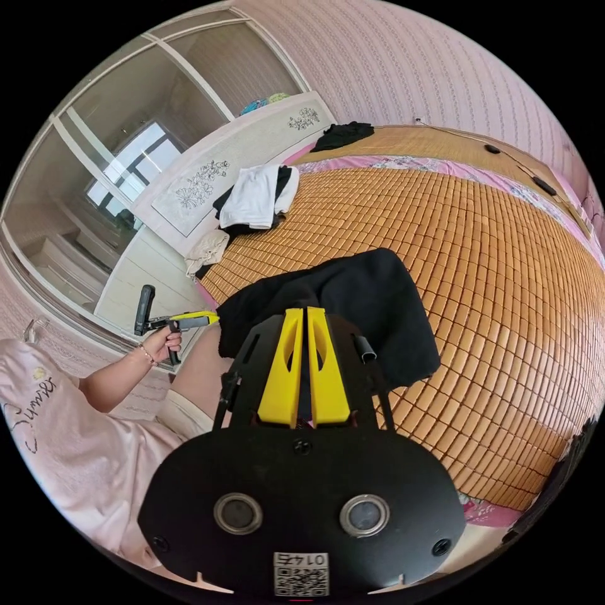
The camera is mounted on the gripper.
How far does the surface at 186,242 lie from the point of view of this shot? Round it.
38 inches or so.

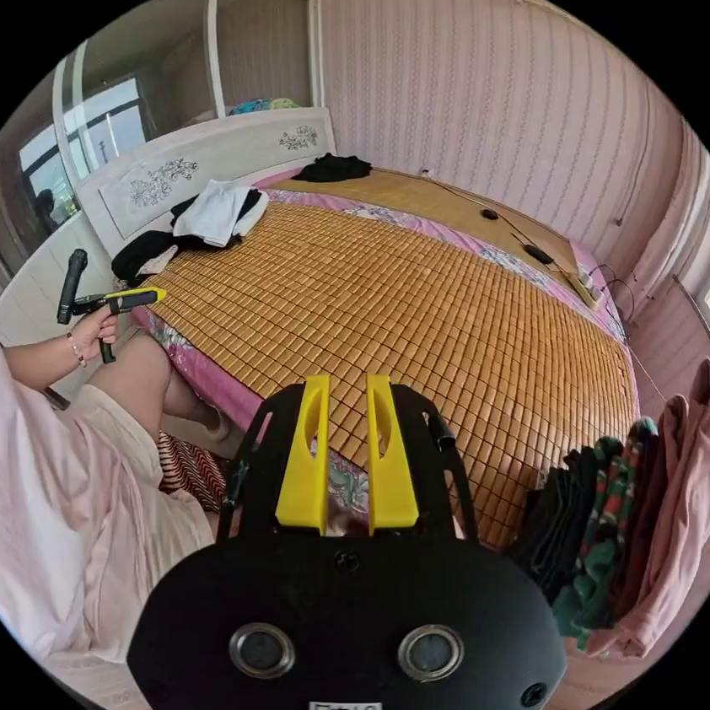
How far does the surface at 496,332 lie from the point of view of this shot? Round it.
21 inches or so.

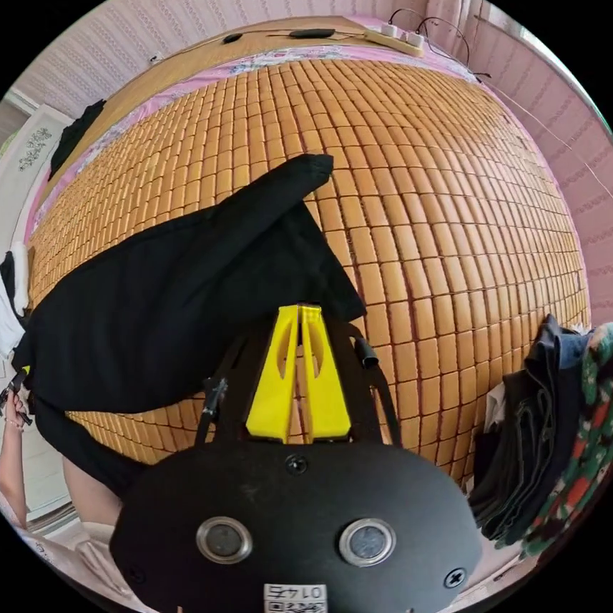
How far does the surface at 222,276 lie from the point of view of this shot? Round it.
7 inches or so.

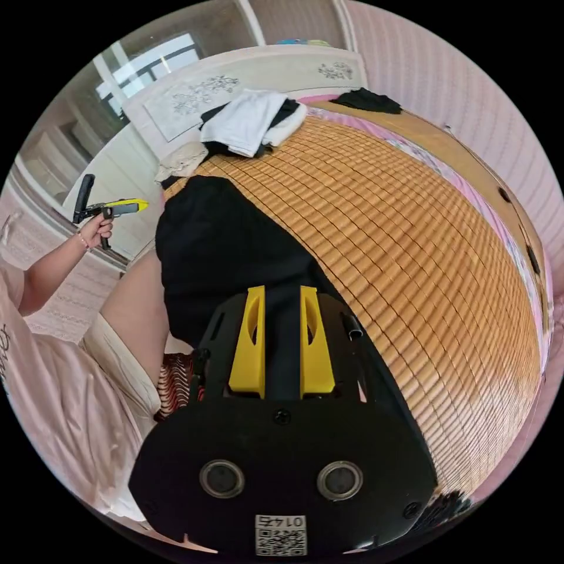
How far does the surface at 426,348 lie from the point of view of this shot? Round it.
8 inches or so.

